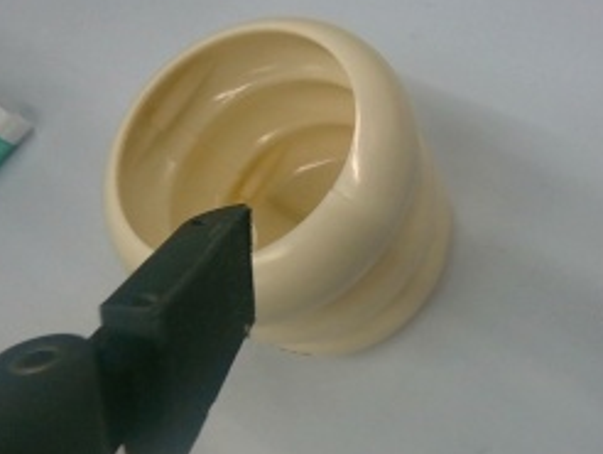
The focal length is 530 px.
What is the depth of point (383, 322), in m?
0.194
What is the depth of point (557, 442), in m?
0.190
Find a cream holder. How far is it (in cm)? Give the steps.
Pixel: (268, 126)
Edges: (141, 95), (442, 264)
Apparent size = sqrt((442 - 141)**2 + (264 - 95)**2) = 345 px
True size ~ 12.1 cm
Distance from the camera = focal length * true size / apparent size = 530 * 12.1 / 345 = 18.6 cm
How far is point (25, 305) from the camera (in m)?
0.275
